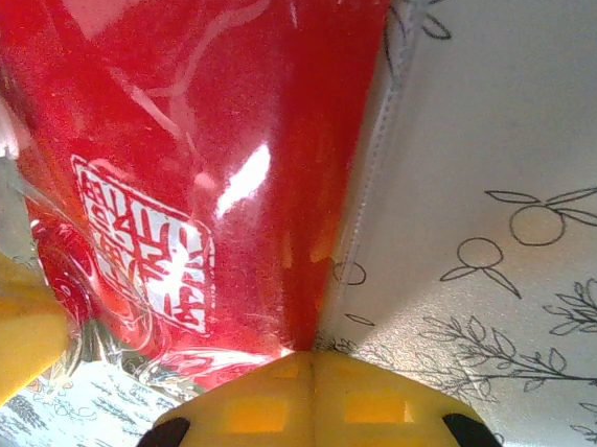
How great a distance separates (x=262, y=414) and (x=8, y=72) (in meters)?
0.081

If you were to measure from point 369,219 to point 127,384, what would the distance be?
0.127 m

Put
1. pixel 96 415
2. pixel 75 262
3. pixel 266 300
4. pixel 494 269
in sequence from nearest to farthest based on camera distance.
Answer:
pixel 494 269 → pixel 266 300 → pixel 75 262 → pixel 96 415

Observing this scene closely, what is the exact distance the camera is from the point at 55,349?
11.2cm

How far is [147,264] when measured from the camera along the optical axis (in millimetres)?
92

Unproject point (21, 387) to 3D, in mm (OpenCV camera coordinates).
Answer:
(-70, 42, 105)

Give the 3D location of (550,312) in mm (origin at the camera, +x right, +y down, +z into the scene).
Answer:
(38, 13, 60)

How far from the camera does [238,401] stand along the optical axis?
0.071 meters

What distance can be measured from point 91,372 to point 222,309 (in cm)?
10.0

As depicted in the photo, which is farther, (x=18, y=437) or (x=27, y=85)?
(x=18, y=437)

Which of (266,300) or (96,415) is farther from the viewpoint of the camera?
(96,415)

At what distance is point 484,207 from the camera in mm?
55

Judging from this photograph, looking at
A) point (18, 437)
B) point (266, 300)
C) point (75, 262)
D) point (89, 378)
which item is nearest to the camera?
point (266, 300)

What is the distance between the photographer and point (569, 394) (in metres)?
0.066

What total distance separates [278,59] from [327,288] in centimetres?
4.2

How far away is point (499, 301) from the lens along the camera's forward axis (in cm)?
6.3

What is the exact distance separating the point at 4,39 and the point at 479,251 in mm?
91

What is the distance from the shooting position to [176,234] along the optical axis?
8.3cm

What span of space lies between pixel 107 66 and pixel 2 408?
0.301m

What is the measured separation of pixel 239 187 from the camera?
0.070 meters

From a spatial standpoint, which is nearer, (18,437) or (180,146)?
(180,146)

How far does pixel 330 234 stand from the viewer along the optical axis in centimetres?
7.0

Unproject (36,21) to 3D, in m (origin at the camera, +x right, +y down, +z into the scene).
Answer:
(-0.045, -0.035, 0.070)
